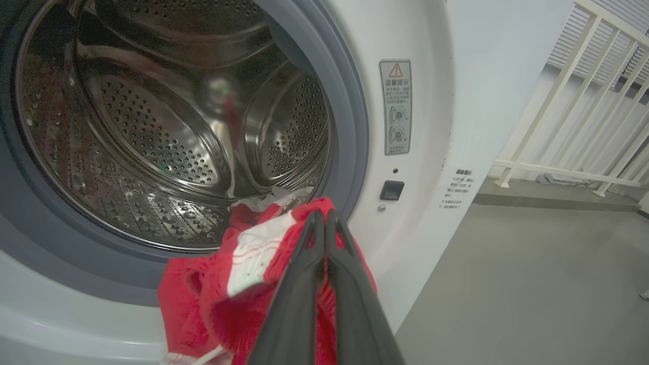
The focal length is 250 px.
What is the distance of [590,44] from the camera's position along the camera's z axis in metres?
1.031

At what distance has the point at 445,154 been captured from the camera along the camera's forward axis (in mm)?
222

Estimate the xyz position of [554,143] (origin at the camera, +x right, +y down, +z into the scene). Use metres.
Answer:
(1.277, -0.182, 1.324)

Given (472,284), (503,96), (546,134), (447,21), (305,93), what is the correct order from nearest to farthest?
(447,21), (503,96), (305,93), (472,284), (546,134)

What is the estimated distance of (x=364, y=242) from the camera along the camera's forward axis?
27.9 cm

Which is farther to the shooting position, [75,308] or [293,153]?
[293,153]

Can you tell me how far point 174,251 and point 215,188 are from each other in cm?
27.2

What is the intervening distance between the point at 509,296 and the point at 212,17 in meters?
1.053

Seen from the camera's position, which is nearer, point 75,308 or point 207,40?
point 75,308

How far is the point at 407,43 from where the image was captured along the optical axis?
0.180 m

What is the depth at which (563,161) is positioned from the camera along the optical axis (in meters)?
1.403

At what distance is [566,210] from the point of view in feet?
4.588

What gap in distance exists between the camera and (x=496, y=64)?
189mm

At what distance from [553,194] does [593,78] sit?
0.652 m

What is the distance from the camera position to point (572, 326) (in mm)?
690

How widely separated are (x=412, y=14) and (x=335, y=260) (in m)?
0.177

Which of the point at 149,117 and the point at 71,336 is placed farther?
the point at 149,117

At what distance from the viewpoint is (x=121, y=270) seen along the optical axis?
24.7 centimetres

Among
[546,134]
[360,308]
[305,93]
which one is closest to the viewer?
[360,308]

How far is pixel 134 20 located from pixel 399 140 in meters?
0.435

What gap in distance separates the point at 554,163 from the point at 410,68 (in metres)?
1.764

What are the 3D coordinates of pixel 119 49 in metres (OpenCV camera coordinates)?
(-0.337, -0.209, 0.388)

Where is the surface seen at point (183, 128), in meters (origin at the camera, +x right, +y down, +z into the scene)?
(-0.286, -0.098, 0.496)
